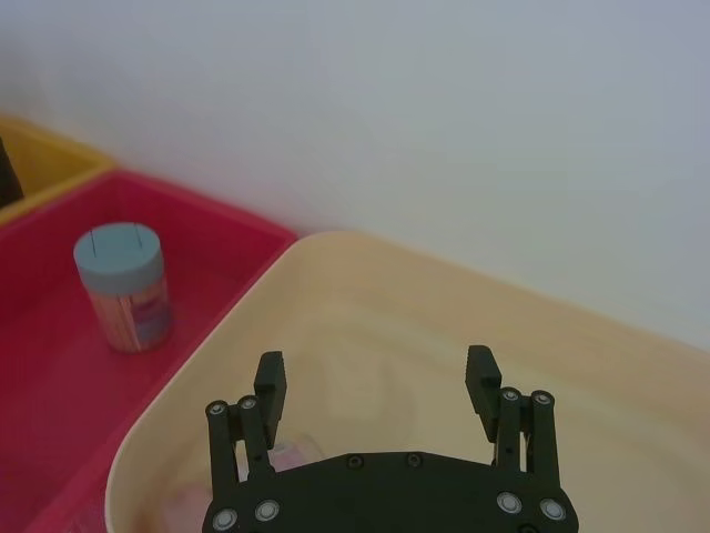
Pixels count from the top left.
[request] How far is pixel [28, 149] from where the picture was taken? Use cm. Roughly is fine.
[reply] 38 cm
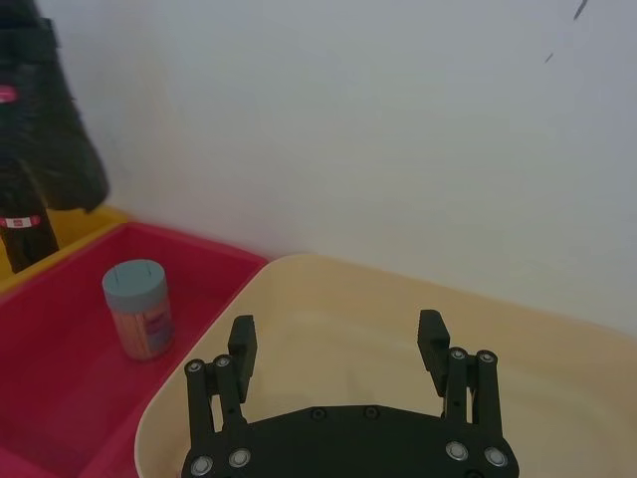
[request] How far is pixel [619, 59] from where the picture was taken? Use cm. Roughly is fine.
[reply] 23 cm
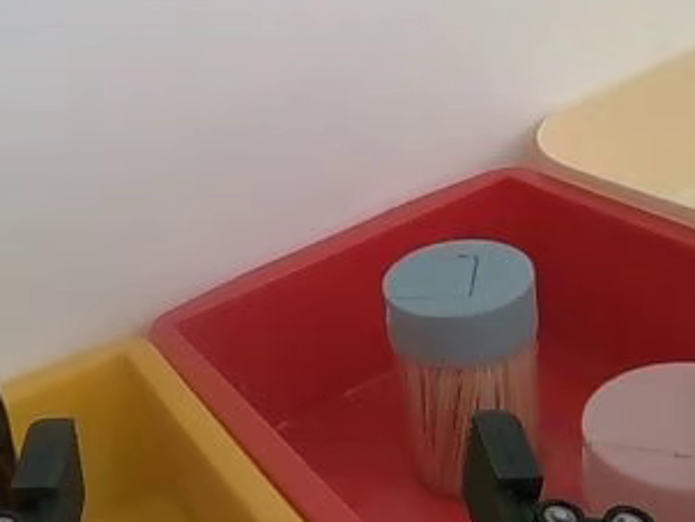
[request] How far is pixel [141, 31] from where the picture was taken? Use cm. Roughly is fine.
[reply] 32 cm
